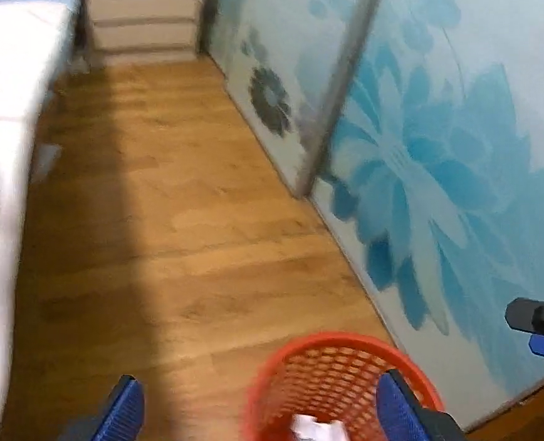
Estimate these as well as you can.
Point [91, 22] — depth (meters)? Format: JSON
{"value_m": 1.361}
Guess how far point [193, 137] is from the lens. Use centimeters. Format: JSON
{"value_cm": 122.2}
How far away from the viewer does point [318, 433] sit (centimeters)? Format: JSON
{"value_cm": 56.1}
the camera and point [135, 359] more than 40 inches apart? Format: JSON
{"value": false}
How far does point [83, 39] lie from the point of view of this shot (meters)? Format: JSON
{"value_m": 1.411}
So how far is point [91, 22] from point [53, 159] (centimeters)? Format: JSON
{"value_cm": 76.0}
